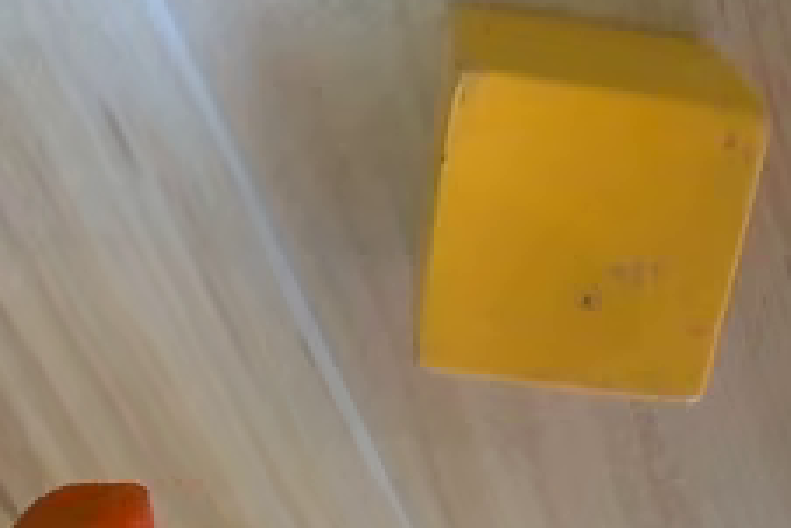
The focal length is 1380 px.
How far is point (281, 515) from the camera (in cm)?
23.5
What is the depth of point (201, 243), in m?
0.211
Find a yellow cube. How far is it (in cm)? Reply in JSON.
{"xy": [603, 145], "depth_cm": 16.7}
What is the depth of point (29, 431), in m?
0.225
